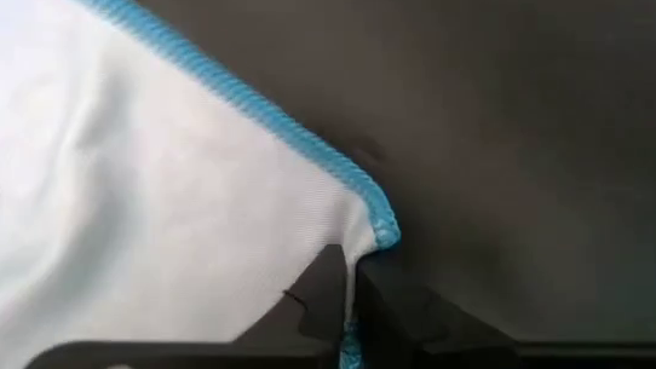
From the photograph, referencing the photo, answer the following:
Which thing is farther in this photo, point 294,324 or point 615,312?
point 615,312

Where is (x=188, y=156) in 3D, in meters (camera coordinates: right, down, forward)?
(-0.040, -0.008, 0.110)

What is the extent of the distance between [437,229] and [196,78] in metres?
0.08

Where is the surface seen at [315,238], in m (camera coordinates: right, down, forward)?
(-0.004, 0.015, 0.111)

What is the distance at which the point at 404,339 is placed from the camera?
6.2 cm

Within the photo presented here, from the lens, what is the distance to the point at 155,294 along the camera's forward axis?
11.1 centimetres

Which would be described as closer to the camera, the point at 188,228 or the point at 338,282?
the point at 338,282

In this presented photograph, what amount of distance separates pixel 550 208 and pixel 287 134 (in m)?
0.08

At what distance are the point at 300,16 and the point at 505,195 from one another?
7.6 centimetres

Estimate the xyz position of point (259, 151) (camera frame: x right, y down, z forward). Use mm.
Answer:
(-19, -9, 110)

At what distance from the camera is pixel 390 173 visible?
4.39 inches

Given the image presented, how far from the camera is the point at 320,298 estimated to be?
7.2 cm

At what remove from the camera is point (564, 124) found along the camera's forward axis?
0.373 feet

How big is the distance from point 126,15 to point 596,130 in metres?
0.14

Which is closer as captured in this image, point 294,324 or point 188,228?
point 294,324

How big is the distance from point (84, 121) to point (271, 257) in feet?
0.21

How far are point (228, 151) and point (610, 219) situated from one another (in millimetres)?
111

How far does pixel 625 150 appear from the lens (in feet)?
0.38

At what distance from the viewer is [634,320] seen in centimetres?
11.8

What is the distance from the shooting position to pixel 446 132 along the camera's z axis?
0.11 m

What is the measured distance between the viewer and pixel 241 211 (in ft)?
0.36
